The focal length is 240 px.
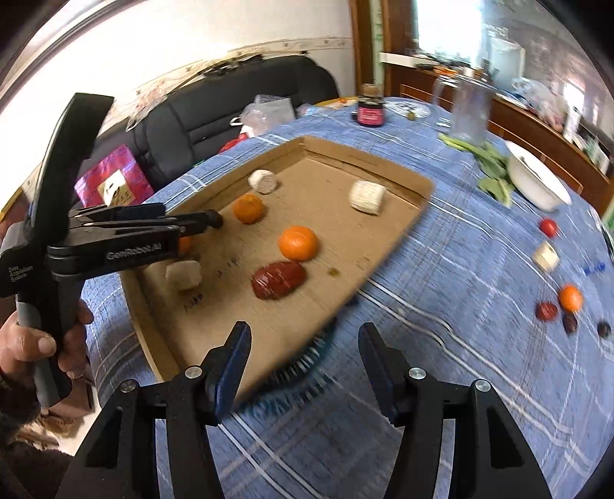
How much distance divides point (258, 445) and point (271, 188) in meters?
0.267

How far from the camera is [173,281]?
0.623ft

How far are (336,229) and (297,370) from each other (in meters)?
0.140

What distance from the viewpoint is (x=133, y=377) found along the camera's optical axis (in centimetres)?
15.2

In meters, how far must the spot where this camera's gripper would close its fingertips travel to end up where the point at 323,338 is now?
0.050

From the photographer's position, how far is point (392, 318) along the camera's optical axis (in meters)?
0.175

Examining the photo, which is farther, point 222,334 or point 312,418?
point 222,334

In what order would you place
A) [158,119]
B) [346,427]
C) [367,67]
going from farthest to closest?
[367,67] → [158,119] → [346,427]

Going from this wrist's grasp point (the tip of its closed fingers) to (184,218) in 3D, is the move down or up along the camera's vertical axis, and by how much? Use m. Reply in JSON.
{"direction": "up", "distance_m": 0.074}

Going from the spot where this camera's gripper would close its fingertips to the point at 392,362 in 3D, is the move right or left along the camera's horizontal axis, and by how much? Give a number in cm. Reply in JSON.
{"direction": "right", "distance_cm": 3.3}

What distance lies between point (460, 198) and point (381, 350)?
268mm

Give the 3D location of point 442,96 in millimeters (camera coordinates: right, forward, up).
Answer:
(607, 697, 732)

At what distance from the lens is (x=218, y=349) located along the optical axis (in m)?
0.089

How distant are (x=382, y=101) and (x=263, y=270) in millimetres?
411

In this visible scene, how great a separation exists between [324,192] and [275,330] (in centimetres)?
17.4

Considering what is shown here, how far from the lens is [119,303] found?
0.663 ft

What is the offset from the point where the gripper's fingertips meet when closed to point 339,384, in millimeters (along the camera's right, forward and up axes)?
(24, 21, -48)

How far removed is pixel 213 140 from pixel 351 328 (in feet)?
3.545

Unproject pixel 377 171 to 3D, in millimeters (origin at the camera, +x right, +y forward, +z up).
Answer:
(89, 260, 113)

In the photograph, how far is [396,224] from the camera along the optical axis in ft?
0.759

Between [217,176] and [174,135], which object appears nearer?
[217,176]

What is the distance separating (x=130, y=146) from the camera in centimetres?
74.3

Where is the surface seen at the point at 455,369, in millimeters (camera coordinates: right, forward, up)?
(117, 141, -81)

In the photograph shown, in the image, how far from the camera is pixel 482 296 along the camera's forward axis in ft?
0.564

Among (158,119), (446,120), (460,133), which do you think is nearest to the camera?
(460,133)

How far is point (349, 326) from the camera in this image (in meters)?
0.176

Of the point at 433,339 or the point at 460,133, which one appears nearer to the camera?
the point at 433,339
